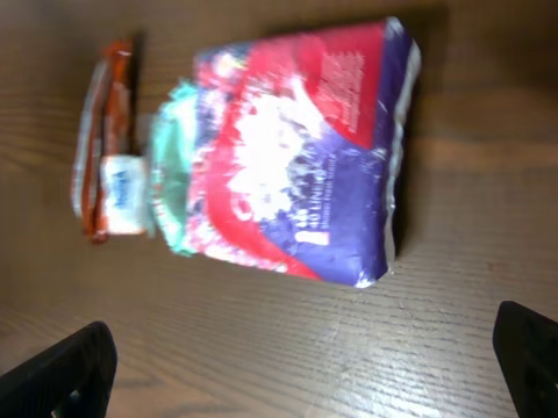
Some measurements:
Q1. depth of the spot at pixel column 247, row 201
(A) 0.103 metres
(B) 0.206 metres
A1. (B) 0.206 metres

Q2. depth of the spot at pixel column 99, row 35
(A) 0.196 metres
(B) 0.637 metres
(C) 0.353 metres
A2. (C) 0.353 metres

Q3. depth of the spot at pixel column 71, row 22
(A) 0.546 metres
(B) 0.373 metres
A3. (B) 0.373 metres

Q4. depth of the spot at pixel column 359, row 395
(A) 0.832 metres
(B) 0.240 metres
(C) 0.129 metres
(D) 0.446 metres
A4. (B) 0.240 metres

